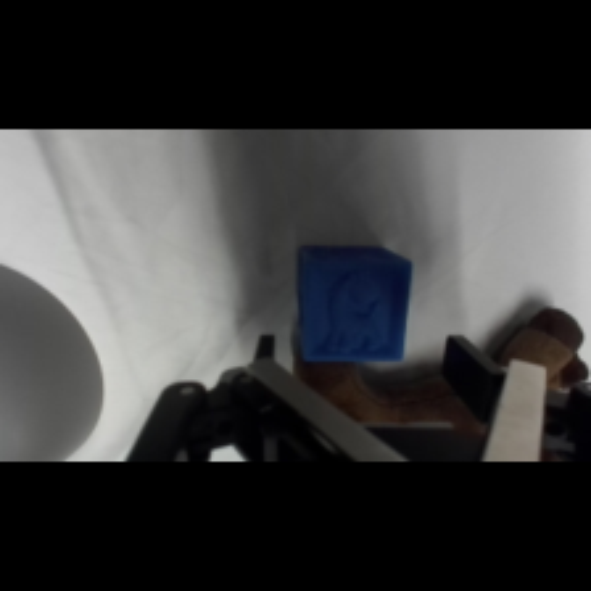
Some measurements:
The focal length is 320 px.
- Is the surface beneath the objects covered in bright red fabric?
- No, it is whitish-grey.
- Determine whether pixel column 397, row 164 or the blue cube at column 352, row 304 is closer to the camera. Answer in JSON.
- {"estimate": "blue cube at column 352, row 304"}
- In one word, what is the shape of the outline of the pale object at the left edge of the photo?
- Round
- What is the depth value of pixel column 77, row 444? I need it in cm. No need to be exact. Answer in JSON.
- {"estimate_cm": 24}
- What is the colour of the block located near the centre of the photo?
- The block is blue.
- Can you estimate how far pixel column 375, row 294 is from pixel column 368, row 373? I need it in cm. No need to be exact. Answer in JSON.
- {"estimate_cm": 9}
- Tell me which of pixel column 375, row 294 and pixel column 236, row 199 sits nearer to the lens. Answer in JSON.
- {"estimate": "pixel column 375, row 294"}
